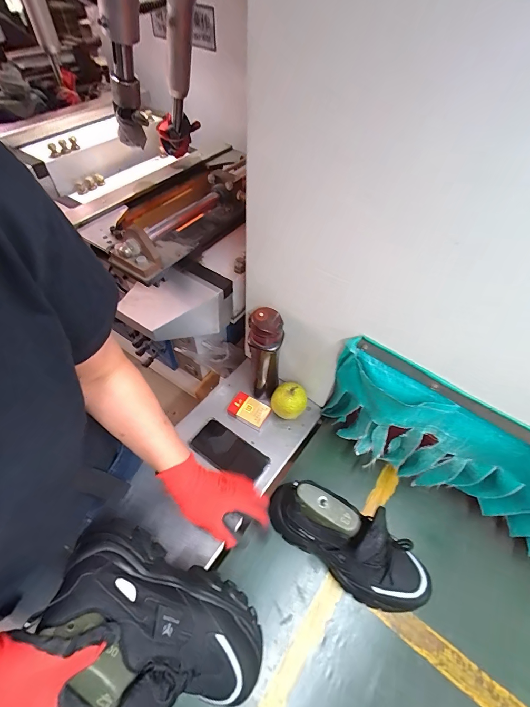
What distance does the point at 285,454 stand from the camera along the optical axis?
707 mm

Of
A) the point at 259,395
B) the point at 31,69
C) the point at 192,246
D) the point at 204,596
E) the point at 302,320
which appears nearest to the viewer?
the point at 204,596

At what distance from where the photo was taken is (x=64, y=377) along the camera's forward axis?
272mm

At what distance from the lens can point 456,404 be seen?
1.633 ft

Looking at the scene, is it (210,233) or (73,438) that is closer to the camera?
(73,438)

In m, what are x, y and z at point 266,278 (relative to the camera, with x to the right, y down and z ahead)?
(0.003, -0.135, 0.579)

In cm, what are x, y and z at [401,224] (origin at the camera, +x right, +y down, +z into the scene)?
(14.3, -13.5, 33.6)

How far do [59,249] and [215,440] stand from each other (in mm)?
548

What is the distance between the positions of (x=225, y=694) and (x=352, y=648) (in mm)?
250

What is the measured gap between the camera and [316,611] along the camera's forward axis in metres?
0.57

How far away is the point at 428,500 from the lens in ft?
2.23

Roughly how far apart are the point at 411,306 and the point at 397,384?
0.462 ft

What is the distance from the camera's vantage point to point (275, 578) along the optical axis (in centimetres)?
59.6

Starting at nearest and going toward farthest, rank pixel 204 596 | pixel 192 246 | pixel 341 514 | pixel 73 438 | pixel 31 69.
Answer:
pixel 73 438
pixel 204 596
pixel 341 514
pixel 192 246
pixel 31 69

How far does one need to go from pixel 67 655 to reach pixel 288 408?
0.48 meters

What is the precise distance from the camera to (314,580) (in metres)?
0.60

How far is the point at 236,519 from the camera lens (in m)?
0.45

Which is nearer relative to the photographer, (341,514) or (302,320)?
(341,514)

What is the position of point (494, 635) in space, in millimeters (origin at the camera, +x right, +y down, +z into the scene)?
(410, 502, 570)

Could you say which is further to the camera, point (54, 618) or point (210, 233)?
point (210, 233)

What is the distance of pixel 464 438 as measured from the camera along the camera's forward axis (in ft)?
1.71

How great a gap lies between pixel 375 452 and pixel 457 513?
226mm

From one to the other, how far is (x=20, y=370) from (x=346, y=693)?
0.68 meters
